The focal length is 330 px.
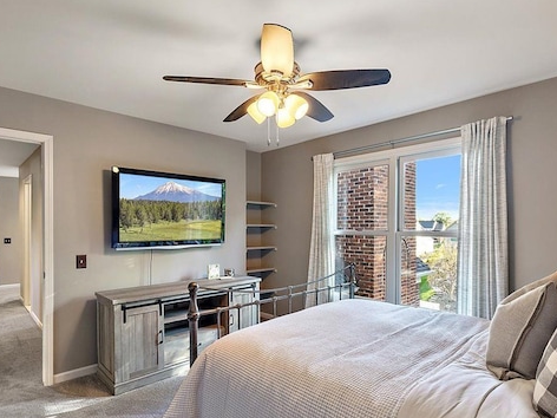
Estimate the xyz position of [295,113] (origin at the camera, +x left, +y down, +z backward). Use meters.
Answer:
(-0.11, -0.62, -2.23)

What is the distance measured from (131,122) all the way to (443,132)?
3.11 metres

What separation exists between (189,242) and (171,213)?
0.39m

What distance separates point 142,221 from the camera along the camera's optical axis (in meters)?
3.46

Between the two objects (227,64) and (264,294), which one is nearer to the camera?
(227,64)

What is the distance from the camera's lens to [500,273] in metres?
2.67

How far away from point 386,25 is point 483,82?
4.11ft

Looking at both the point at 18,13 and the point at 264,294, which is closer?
the point at 18,13

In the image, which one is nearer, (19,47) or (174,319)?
(19,47)

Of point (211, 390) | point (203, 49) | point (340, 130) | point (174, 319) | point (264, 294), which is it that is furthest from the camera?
point (264, 294)

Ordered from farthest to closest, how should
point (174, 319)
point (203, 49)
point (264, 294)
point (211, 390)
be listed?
point (264, 294) > point (174, 319) > point (203, 49) > point (211, 390)

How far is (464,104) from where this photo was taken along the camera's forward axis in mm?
3075

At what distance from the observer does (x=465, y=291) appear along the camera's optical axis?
9.43ft

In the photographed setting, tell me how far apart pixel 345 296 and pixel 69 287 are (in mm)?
2926

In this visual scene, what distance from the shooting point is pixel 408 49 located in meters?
2.24

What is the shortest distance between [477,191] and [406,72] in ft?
3.94

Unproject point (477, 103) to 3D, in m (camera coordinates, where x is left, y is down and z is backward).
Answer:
(-1.78, -0.94, -3.00)

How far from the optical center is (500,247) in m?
2.69

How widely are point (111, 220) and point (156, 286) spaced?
0.81m

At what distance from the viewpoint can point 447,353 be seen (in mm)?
1599

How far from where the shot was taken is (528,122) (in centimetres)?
270

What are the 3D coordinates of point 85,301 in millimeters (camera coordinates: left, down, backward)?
(1830, 885, -3173)

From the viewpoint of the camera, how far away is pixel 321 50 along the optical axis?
7.35ft
